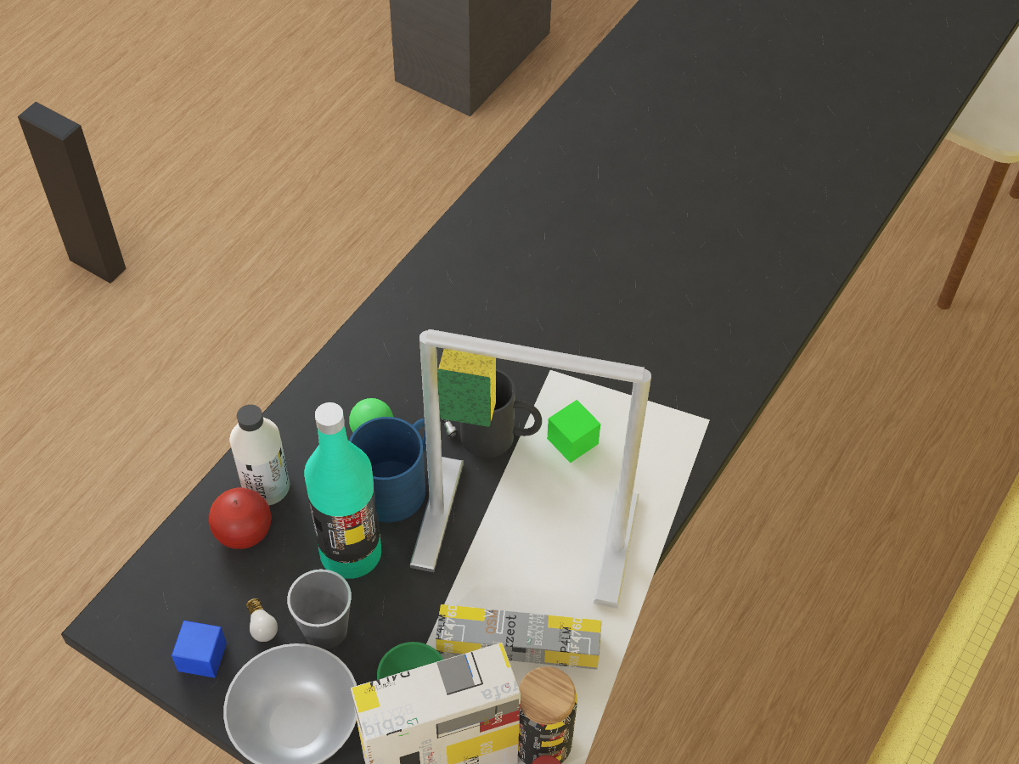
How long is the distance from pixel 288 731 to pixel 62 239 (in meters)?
1.662

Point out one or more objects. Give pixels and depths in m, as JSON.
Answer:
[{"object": "mug", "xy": [393, 458], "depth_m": 1.847}, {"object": "jar", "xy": [546, 715], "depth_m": 1.510}]

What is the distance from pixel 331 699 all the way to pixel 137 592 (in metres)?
0.283

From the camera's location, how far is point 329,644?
169.1cm

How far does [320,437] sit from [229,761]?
3.529 ft

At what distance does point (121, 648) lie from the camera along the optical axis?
1.701 m

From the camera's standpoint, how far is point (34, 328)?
294.7 centimetres

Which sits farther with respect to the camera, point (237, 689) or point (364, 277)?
point (364, 277)

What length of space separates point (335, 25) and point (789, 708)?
1963 mm

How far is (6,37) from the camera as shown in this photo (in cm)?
345.1

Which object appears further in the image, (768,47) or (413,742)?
(768,47)

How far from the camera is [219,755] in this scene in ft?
7.970

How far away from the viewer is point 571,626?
168.2 cm

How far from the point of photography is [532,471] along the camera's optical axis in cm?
185.1

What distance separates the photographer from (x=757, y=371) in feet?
6.390

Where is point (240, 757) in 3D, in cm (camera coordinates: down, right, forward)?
(42.6, -30.4, 163.6)

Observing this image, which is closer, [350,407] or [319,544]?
[319,544]

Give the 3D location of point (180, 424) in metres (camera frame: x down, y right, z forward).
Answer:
(0.082, -0.641, 2.816)
